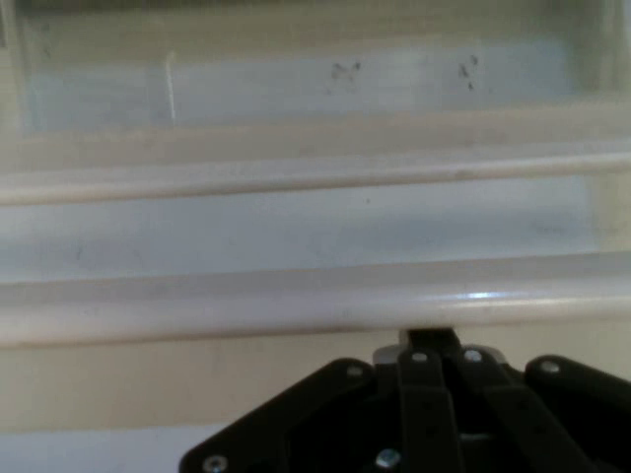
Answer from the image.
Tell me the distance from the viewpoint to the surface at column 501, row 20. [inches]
It's about 13.5 inches away.
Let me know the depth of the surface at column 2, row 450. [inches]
That's 11.1 inches.
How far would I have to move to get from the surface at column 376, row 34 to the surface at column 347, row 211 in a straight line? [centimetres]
I'd say 10.6 centimetres.
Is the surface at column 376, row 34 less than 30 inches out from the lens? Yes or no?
Yes.
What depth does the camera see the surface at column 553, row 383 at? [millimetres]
Close to 129 millimetres.
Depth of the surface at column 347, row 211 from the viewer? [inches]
Maybe 12.8 inches.
